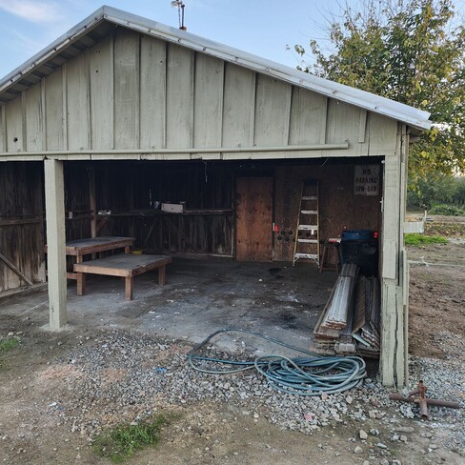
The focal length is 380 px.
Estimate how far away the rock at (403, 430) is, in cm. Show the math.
Edge pixels: (394, 429), (414, 430)
Actual size ~ 15.2 cm
Apparent size = sqrt((414 - 394)**2 + (430 - 429)**2) = 20 px
Distance = focal length * actual size / apparent size = 380 * 15.2 / 20 = 288.8 cm
